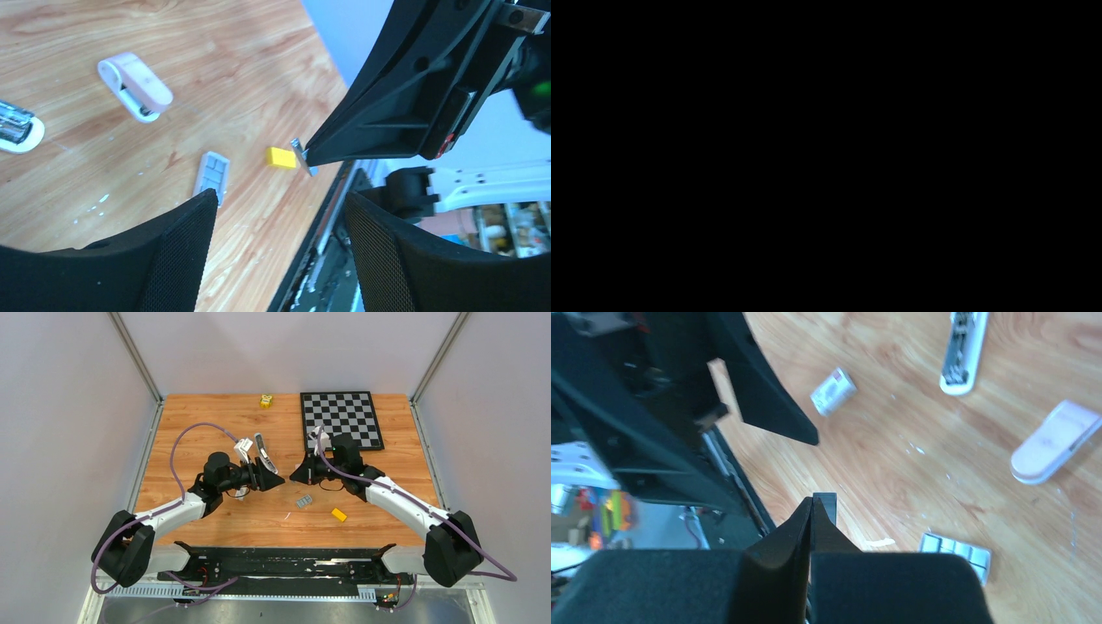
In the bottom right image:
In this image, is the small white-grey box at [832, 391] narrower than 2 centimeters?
nope

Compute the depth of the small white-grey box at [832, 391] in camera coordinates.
The depth is 34.8 centimeters.

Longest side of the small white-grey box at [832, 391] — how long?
5.7 centimeters or so.

